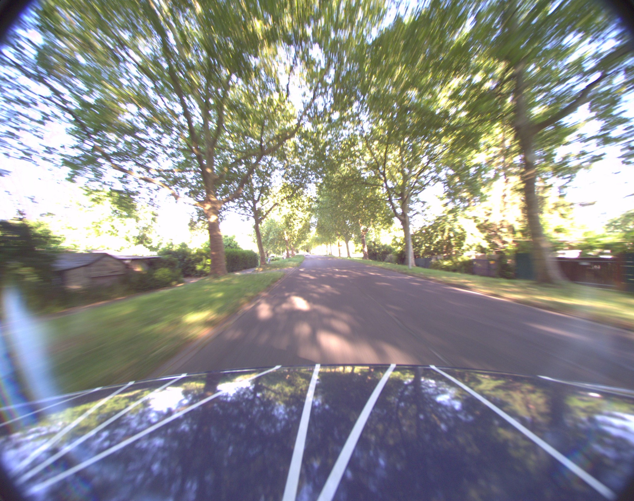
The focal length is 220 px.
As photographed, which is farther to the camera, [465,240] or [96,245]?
[96,245]

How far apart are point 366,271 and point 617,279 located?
12.6 meters

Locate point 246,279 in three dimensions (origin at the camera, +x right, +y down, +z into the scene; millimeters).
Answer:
(-3992, 1468, 12423)

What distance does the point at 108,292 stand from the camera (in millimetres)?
11827

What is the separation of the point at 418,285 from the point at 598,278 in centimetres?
999

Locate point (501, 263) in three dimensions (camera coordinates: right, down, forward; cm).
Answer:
(1397, 77, 1701)

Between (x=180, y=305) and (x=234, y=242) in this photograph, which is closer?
(x=180, y=305)

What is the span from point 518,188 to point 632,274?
607cm

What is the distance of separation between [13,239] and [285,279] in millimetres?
10799

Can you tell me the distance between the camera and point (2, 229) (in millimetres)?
7910

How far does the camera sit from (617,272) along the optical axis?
1073 cm

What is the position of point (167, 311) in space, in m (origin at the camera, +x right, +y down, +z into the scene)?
(-4.04, 1.56, 5.97)

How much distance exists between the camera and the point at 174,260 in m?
17.6

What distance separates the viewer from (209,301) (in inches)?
281

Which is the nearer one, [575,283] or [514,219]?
[575,283]

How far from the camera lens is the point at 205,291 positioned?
903cm

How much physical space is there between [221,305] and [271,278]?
6.60 meters

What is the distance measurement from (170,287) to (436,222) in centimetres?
2184

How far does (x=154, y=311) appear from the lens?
5.87m

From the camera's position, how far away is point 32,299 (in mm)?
8418

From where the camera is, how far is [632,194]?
10959 mm

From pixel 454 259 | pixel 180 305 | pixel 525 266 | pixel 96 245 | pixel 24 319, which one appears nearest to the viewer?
pixel 180 305

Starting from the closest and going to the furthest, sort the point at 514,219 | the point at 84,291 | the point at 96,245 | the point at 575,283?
the point at 84,291, the point at 575,283, the point at 514,219, the point at 96,245
